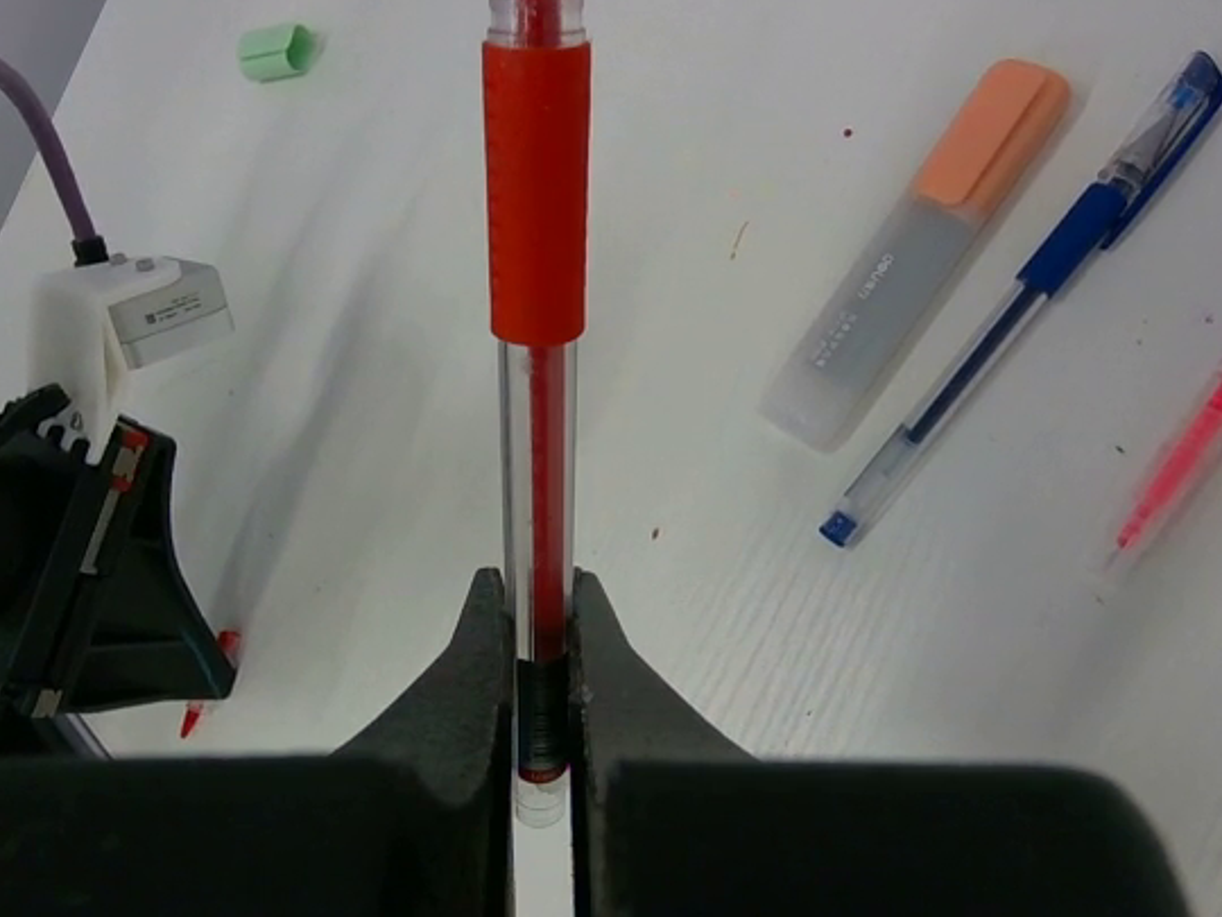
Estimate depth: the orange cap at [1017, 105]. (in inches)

9.0in

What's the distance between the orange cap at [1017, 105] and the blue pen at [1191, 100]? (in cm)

3.9cm

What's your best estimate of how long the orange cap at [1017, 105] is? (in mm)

42mm

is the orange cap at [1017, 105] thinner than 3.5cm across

yes

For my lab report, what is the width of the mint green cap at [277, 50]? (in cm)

2.5cm

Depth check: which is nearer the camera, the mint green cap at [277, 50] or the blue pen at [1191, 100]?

the blue pen

